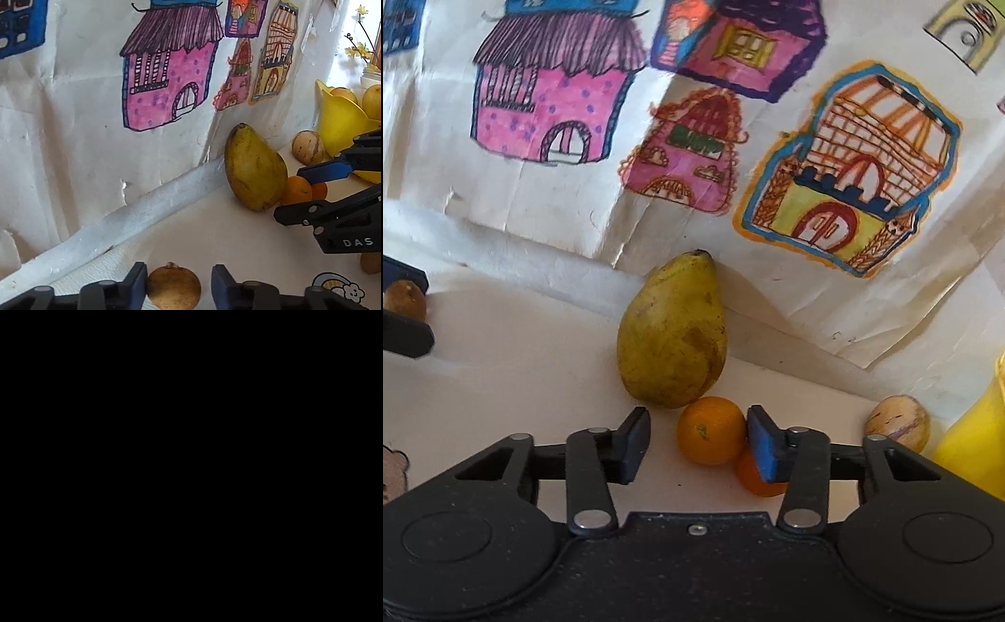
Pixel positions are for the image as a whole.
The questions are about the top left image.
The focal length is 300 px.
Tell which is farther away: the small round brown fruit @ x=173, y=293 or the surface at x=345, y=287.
The surface at x=345, y=287.
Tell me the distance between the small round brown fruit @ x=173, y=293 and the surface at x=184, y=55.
12.6 cm.
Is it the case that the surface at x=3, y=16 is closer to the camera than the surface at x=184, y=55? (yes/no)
Yes.
